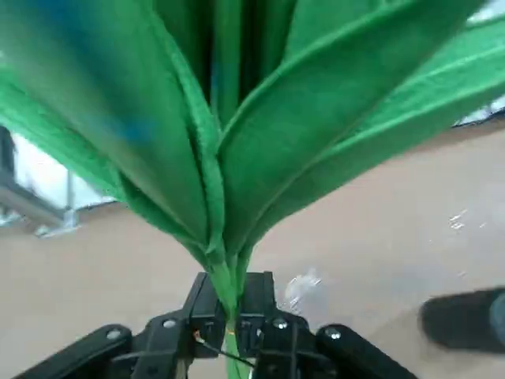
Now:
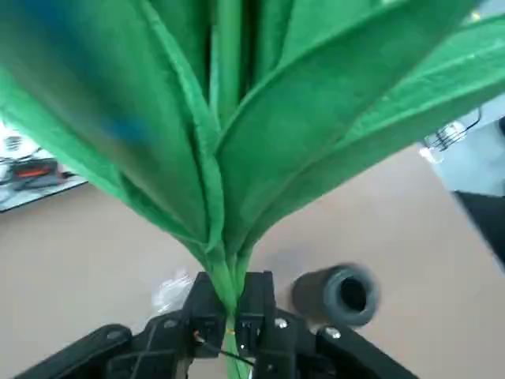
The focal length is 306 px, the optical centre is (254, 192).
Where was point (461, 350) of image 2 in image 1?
out of view
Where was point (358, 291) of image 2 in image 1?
out of view
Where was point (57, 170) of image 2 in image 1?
hidden
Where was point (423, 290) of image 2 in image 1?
out of view
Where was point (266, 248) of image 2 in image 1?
[394, 262]
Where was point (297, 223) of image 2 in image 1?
[428, 243]
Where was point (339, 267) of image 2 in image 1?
[502, 288]
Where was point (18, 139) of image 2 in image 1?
hidden
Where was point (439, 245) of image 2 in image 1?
out of view
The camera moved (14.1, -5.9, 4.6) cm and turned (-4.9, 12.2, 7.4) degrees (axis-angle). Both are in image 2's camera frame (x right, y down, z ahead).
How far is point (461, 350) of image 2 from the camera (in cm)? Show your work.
Same point in image 1: out of view, so can't triangulate
Depth by eye ≈ 64.9 cm
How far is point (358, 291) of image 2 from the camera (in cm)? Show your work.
Same point in image 1: out of view, so can't triangulate
Depth by eye ≈ 46.2 cm
